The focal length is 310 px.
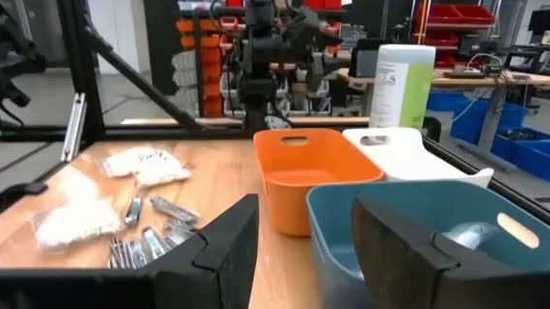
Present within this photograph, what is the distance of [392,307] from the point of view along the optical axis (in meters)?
0.08

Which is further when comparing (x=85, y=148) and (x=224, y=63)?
(x=224, y=63)

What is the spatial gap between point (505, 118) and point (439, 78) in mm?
1281

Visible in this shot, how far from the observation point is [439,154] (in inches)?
24.46

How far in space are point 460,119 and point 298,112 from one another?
196.1 centimetres

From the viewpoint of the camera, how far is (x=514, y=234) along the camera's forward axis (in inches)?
11.78

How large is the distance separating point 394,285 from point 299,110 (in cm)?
235.1

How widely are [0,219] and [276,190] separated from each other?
370 millimetres

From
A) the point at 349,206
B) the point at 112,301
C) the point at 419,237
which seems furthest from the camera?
the point at 349,206

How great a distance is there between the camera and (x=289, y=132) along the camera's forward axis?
525mm

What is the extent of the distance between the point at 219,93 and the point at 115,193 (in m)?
2.14

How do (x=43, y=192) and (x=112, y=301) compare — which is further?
(x=43, y=192)

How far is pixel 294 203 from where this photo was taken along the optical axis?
0.35 m

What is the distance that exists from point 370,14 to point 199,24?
2668 mm

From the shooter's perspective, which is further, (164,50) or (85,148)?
(164,50)

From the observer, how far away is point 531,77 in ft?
7.84

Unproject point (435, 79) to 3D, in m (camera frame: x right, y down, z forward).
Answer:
(1.162, -0.543, 2.241)

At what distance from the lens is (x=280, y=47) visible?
1.974 feet

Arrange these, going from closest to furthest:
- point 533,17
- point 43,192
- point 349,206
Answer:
point 349,206
point 43,192
point 533,17

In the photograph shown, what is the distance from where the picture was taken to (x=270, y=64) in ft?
2.20

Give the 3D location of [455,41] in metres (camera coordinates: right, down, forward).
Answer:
(2.522, -1.580, 4.330)

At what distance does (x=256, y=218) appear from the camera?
0.09 m

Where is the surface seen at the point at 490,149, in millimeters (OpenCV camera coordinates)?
(2005, -45, 2881)
